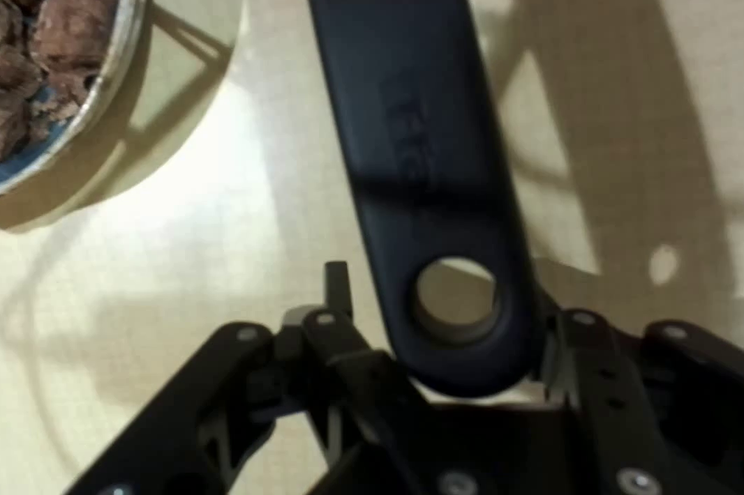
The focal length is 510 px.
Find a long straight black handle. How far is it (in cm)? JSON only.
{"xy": [430, 182], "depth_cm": 10.8}
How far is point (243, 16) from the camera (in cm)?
19.6
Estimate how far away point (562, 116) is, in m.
0.169
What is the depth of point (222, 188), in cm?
20.8
